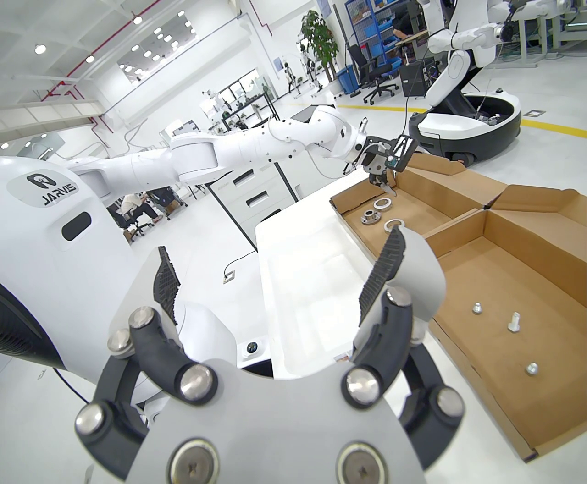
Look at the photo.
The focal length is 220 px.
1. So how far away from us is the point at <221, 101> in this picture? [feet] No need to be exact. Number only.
18
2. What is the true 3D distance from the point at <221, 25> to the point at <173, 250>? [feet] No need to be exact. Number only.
18
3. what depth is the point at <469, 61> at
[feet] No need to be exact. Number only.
4
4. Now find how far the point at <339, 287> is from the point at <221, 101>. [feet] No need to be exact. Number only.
21
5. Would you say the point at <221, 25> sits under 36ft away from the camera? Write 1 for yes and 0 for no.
1
